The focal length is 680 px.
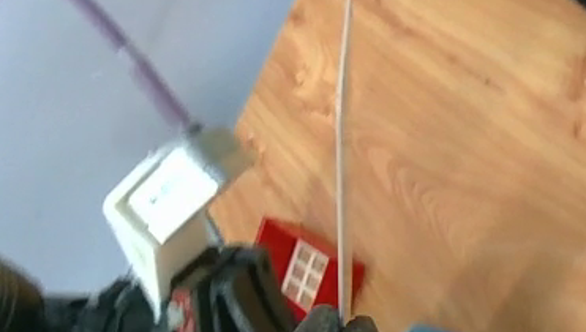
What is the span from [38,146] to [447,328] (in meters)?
0.452

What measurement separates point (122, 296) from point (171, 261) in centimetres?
4.6

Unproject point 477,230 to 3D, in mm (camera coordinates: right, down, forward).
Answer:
(110, 38, 392)

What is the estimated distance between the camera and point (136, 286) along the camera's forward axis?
313 mm

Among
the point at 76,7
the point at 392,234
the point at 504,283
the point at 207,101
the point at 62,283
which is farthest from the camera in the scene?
the point at 62,283

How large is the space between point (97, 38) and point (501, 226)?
1.388 ft

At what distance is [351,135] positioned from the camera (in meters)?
0.517

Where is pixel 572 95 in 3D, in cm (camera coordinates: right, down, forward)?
(15.3, -3.8, 36.1)

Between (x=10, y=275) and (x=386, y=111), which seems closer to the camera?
(x=10, y=275)

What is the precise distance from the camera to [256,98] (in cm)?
65.1

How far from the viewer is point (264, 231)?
0.521 meters

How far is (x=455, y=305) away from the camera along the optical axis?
15.43 inches

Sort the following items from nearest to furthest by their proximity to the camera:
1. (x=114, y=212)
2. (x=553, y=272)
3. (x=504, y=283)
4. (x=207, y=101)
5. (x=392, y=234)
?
(x=114, y=212), (x=553, y=272), (x=504, y=283), (x=392, y=234), (x=207, y=101)

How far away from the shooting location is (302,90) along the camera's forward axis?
588 millimetres

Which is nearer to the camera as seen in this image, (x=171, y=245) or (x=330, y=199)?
(x=171, y=245)

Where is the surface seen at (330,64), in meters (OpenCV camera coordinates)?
(0.033, -0.081, 0.561)

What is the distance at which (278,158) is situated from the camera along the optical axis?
1.942 ft

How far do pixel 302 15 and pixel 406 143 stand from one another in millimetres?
203

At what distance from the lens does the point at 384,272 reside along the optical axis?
45.0 centimetres

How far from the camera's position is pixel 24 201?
702 millimetres

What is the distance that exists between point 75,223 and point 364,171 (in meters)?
0.371

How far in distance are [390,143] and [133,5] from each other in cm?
29.3

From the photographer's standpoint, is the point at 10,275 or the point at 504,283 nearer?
the point at 10,275
